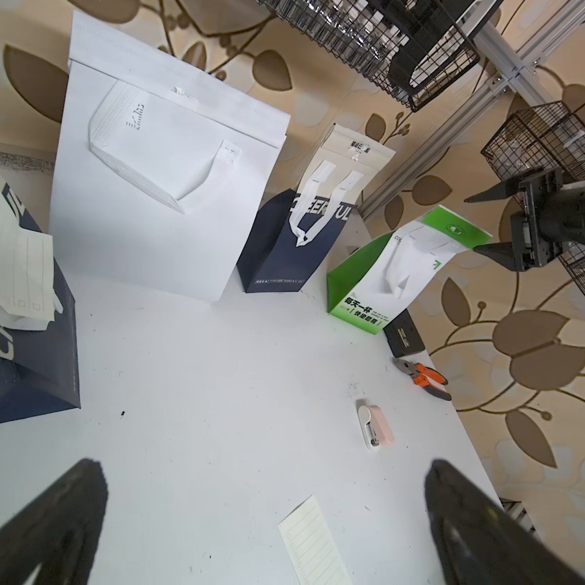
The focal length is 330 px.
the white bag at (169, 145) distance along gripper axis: 32.9 centimeters
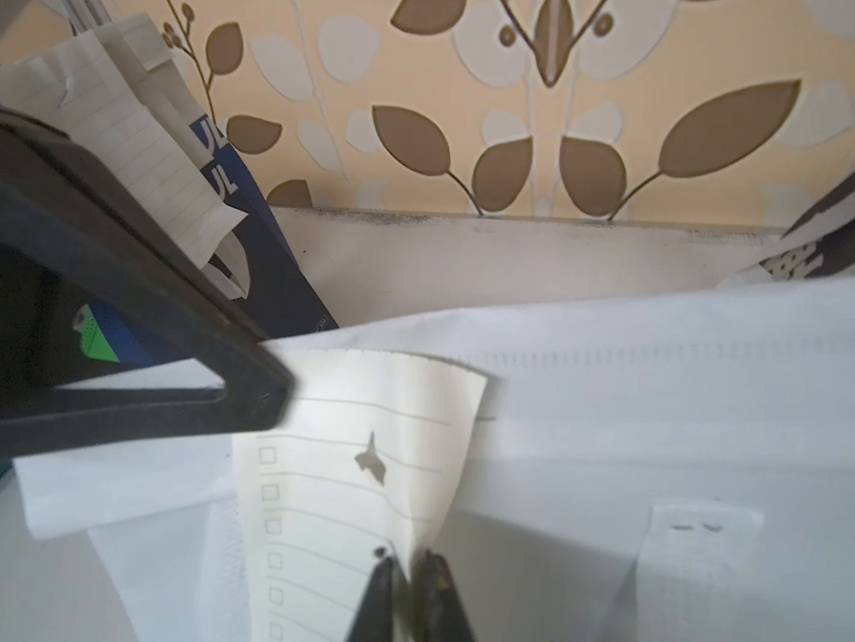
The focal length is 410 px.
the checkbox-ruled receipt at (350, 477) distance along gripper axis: 2.5 centimeters
